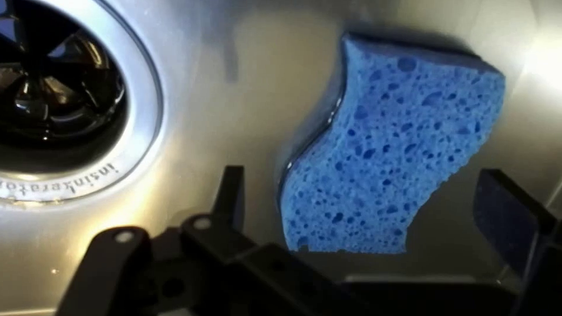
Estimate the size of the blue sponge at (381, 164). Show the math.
True span ≈ 11.3 cm
Edge pixels: (344, 251), (433, 46)
Apparent span = sqrt((433 - 344)^2 + (251 - 46)^2) = 223 px
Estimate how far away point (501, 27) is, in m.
0.186
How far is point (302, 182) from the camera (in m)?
0.199
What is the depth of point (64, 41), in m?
0.197
